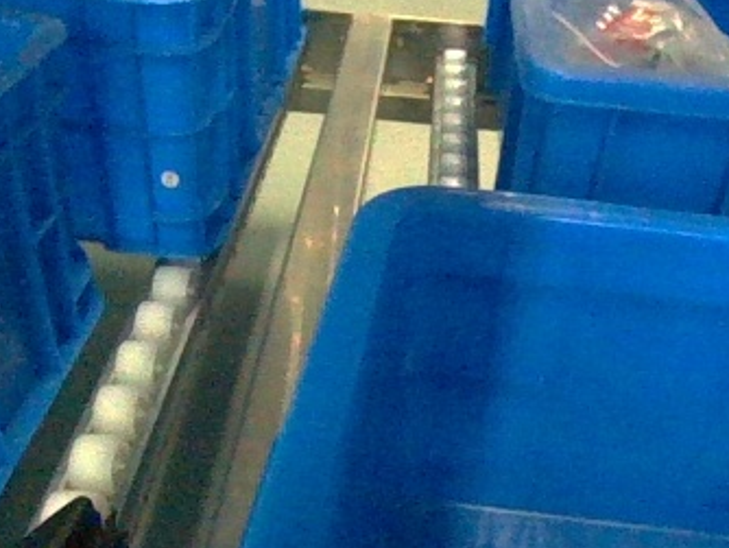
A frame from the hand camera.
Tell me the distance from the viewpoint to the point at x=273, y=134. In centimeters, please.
70.0 centimeters
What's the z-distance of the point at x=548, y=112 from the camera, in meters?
0.410 meters
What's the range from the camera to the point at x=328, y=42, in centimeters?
88.9 centimeters
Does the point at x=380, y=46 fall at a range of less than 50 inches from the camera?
Yes
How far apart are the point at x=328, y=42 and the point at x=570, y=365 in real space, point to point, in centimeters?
61.6 centimeters
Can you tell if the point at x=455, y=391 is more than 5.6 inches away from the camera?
Yes
